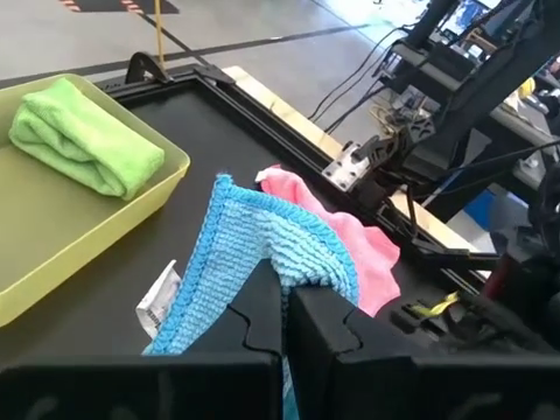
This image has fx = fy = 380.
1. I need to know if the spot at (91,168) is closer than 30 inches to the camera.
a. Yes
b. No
a.
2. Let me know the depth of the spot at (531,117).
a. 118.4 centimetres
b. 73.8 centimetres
a.
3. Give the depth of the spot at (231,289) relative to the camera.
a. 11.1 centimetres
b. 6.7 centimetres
a.
